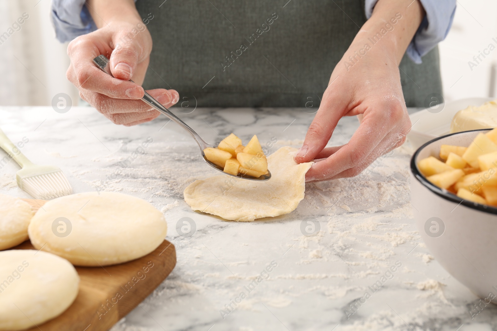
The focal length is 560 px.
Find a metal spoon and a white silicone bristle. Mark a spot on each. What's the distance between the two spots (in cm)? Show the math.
Metal spoon: pixel (172, 116), depth ≈ 50.3 cm
White silicone bristle: pixel (47, 185), depth ≈ 47.0 cm
Offset across the image ≈ 11.7 cm
Depth offset = 50.3 - 47.0 = 3.3 cm
Straight-line distance = sqrt(offset across the image^2 + depth offset^2) = sqrt(11.7^2 + 3.3^2) = 12.2 cm
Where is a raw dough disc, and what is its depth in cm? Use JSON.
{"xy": [97, 228], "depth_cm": 36.5}
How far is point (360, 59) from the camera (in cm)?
51.7
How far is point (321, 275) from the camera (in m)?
0.383
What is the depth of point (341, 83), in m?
0.498
